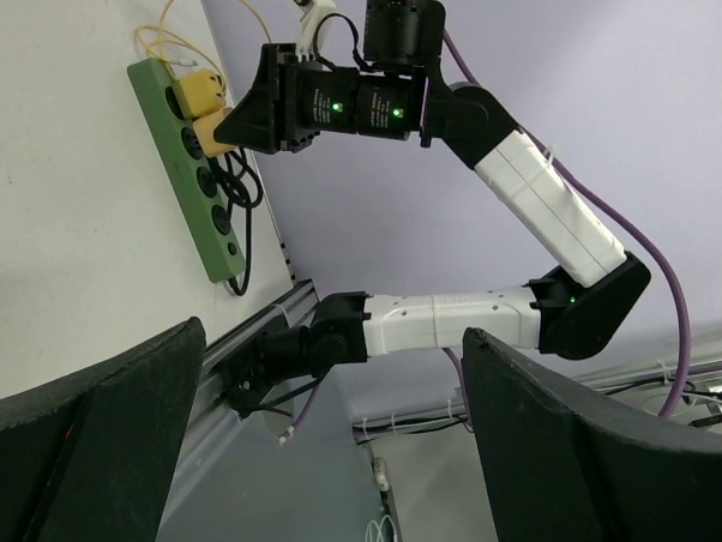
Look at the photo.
To blur out the yellow plug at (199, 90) for privacy, which half of the image should I blur, right or left?
left
Judged from the camera's view, is the sentence 'the yellow plug is not on the gripper's left' true or false?
false
If I pad the canvas so the green power strip ends up centred, which side needs the extra padding, right or left?
left
